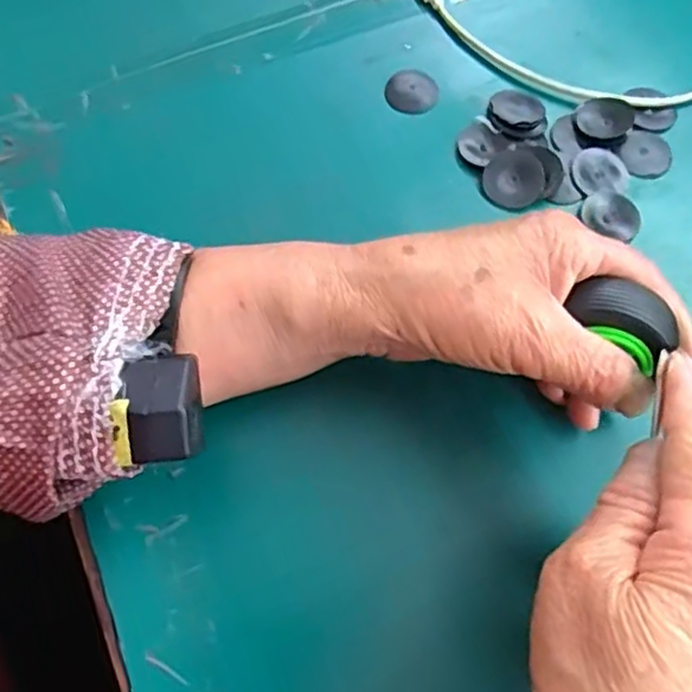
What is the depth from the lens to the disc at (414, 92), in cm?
37.1
